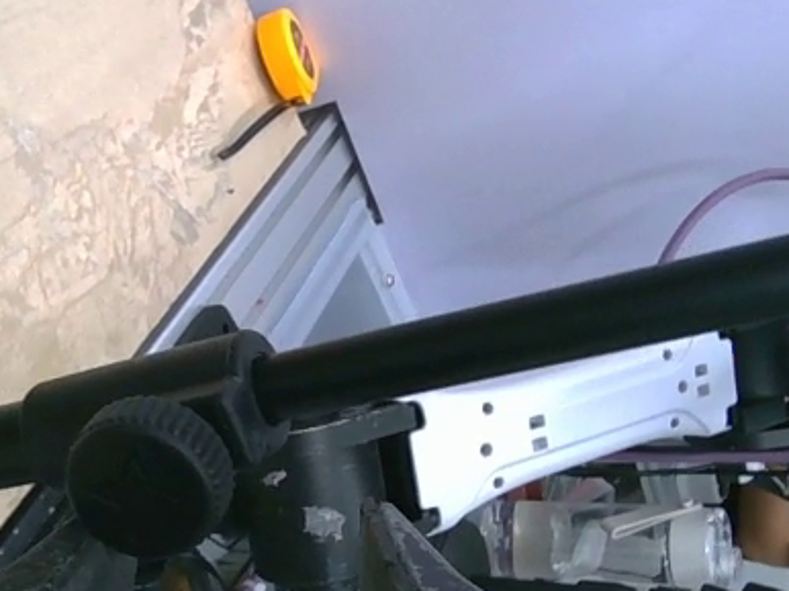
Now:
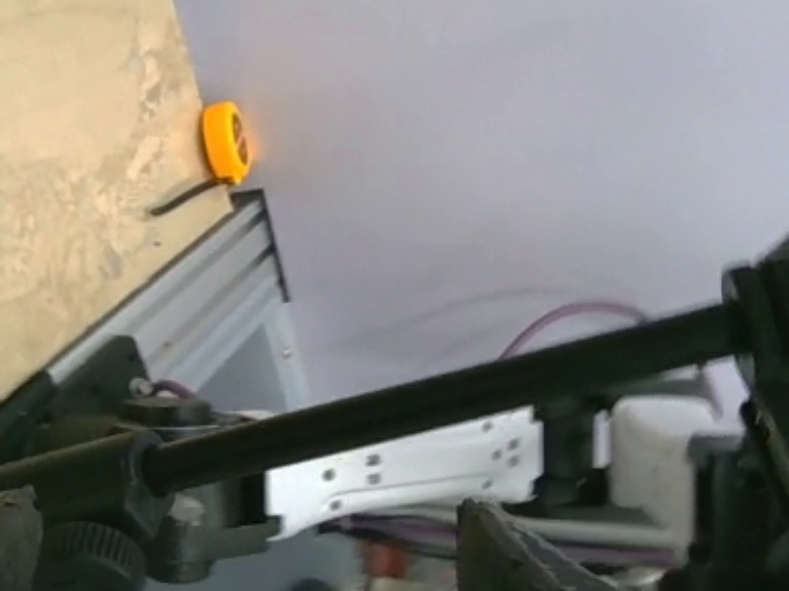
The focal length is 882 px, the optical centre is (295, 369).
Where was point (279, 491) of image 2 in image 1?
[429, 474]
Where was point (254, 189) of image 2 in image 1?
[326, 103]
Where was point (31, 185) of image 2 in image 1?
[80, 155]
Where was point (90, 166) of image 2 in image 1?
[142, 118]
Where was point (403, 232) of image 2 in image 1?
[507, 124]
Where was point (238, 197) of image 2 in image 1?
[309, 116]
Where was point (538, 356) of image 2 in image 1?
moved
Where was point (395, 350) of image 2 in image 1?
[511, 259]
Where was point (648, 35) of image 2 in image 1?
out of view
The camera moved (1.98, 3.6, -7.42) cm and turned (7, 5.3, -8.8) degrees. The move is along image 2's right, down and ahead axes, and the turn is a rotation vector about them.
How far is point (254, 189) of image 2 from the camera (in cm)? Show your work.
Match in image 1: (326, 103)
Lens distortion: small
Corrected for the turn = (326, 103) rotated by (-7, -5.3, 8.8) degrees = (276, 218)
Parallax in y = 218 - 189 = 29 px
Pixels from centre = 218 - 369 = -151 px
Depth = (focal length * move down - pixels from centre * move ahead) / parallax = (882 * 3.6 - (-151) * (-7.42)) / 29 = (3175.2 - 1120.42) / 29 = 2054.78 / 29 = 70.9 cm
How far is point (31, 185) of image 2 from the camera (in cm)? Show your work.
Match in image 1: (80, 155)
Lens distortion: small
Corrected for the turn = (80, 155) rotated by (-7, -5.3, 8.8) degrees = (25, 226)
Parallax in y = 226 - 185 = 41 px
Pixels from centre = 226 - 369 = -143 px
Depth = (focal length * move down - pixels from centre * move ahead) / parallax = (882 * 3.6 - (-143) * (-7.42)) / 41 = (3175.2 - 1061.06) / 41 = 2114.14 / 41 = 51.6 cm
